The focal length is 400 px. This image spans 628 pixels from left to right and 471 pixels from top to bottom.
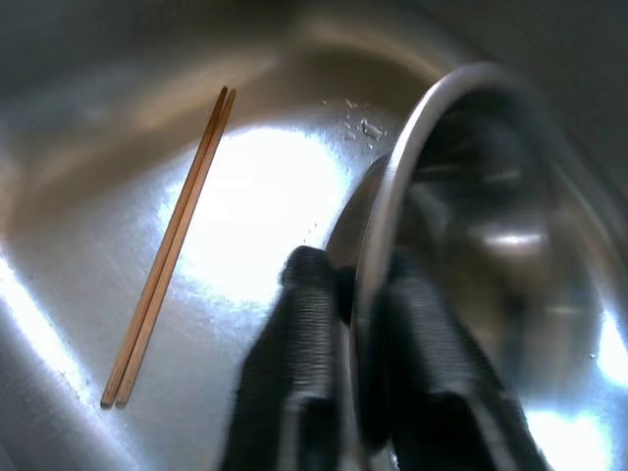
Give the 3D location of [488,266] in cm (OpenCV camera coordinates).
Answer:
(7.2, 1.5, 16.5)

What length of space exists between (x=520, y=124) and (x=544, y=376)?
10.0cm

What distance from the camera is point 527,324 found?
0.165 meters

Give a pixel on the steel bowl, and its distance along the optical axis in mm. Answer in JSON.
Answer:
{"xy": [472, 245], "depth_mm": 161}

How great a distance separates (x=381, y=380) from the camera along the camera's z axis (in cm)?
7.5

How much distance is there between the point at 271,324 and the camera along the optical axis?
0.222ft

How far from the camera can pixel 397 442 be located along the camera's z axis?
0.067 m

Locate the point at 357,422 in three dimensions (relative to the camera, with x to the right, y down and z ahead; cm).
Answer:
(0.8, 3.5, 7.2)

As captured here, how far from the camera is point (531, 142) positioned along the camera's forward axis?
152 millimetres

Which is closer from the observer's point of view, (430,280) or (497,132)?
(430,280)

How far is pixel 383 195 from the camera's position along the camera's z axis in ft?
0.280

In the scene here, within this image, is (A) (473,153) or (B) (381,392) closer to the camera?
(B) (381,392)

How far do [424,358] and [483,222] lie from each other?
0.374ft

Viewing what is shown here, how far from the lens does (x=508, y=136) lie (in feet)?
0.477

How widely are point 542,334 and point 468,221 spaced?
0.059 m

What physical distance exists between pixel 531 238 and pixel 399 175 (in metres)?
0.109

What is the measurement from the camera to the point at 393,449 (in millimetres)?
69

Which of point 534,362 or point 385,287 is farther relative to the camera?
point 534,362
